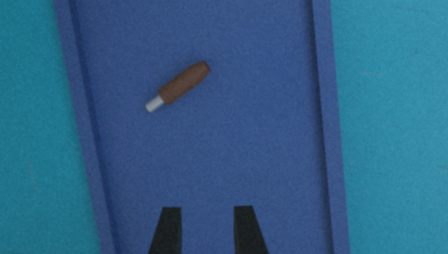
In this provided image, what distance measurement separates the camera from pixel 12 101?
280 millimetres

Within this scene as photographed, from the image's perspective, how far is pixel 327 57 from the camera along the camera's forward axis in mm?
237

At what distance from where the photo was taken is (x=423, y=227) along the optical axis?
0.857ft

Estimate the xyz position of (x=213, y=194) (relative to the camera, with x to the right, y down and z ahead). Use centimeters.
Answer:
(-0.6, 3.6, 27.2)

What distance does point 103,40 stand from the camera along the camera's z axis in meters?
0.260

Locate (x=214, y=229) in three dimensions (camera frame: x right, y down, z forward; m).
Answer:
(-0.005, 0.055, 0.276)

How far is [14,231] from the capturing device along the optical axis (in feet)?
0.986

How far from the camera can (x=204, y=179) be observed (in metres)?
0.270

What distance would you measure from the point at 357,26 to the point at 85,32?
0.135 meters

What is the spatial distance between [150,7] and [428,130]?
147mm

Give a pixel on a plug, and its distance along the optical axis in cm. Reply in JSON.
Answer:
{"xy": [179, 85], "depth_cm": 25.0}

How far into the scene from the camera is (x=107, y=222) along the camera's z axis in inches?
10.88

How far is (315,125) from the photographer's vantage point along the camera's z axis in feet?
0.834

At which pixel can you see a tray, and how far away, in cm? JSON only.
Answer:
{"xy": [226, 123], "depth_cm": 26.1}
